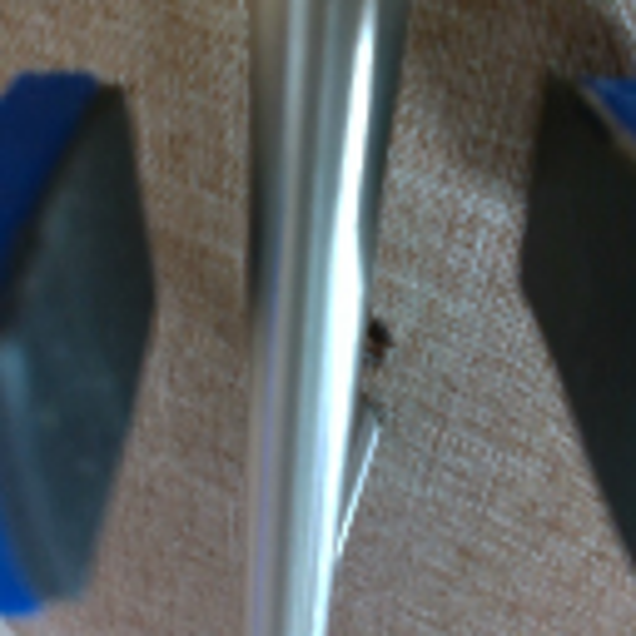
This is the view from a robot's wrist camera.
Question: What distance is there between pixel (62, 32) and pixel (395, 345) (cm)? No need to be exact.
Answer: approx. 6 cm

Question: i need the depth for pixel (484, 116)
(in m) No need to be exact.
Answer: approx. 0.07 m

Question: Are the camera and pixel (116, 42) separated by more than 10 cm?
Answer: nope

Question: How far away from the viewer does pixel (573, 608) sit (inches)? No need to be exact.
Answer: approx. 4 in

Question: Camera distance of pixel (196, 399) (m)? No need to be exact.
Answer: approx. 0.12 m

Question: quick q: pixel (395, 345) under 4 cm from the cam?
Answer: nope

